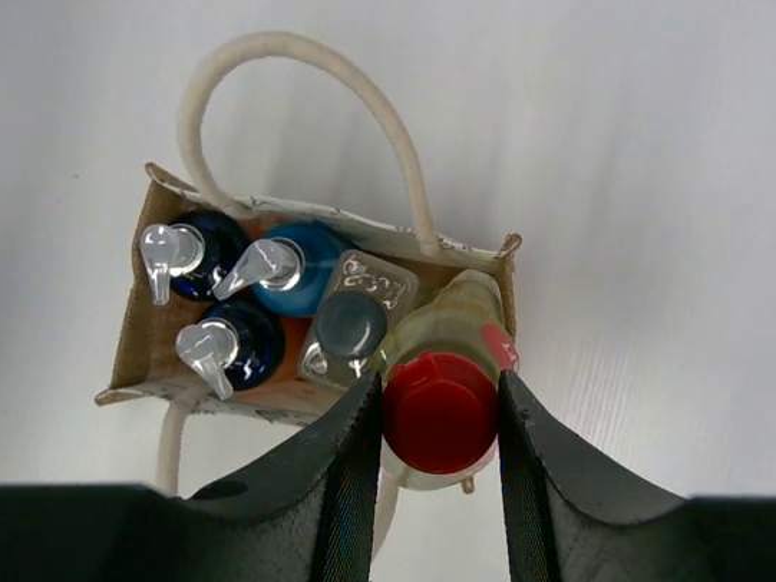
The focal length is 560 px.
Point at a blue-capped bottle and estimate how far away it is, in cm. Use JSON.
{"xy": [287, 265], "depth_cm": 29.4}
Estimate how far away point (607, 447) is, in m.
0.449
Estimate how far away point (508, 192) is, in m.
0.459
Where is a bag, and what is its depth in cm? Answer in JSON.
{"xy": [149, 367], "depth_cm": 33.5}
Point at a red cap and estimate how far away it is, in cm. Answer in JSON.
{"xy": [441, 396], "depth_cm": 13.0}
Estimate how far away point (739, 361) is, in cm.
44.8
